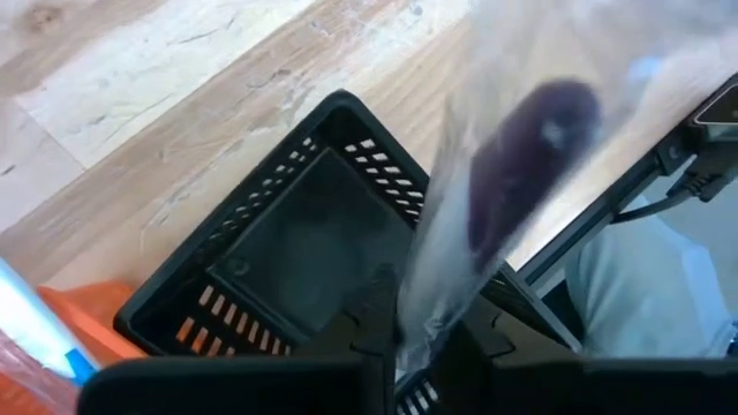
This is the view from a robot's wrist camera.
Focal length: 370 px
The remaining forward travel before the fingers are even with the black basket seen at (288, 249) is 2.9 inches.
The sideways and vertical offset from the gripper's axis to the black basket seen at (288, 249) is 2.1 inches left and 1.1 inches down.
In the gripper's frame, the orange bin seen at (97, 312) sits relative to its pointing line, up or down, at 0.8 inches down.
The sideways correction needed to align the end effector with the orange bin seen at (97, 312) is 4.0 inches left.
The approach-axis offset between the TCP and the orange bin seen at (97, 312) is 0.3 inches.
